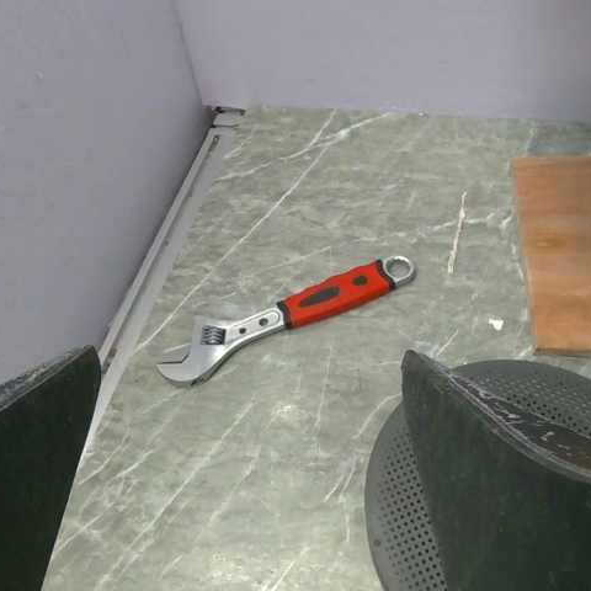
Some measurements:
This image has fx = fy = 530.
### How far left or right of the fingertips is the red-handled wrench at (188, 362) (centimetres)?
6.8 centimetres left, approximately.

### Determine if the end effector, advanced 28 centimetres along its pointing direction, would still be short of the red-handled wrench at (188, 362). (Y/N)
N

